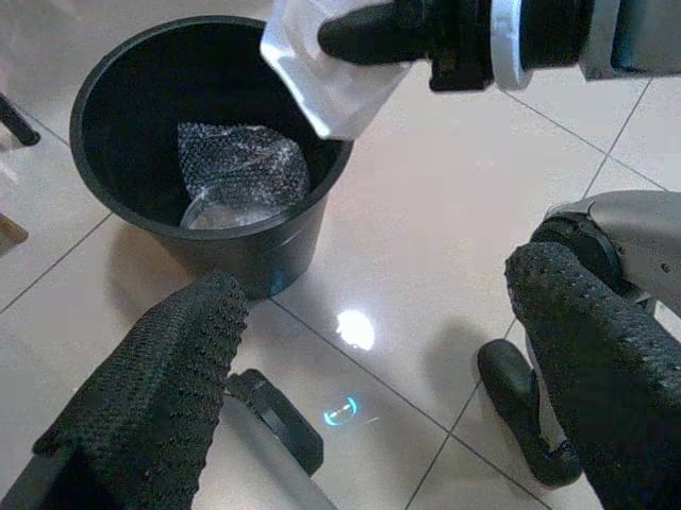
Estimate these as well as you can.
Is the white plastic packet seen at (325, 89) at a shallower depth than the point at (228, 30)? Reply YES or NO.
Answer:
YES.
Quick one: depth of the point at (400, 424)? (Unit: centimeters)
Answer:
54.5 cm.
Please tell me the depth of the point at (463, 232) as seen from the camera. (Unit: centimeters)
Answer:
65.2 cm.
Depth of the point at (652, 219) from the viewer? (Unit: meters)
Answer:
0.273 m.
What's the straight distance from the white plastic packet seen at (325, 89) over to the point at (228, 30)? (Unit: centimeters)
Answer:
24.4 cm.
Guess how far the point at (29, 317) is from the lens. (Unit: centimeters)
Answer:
54.8 cm.
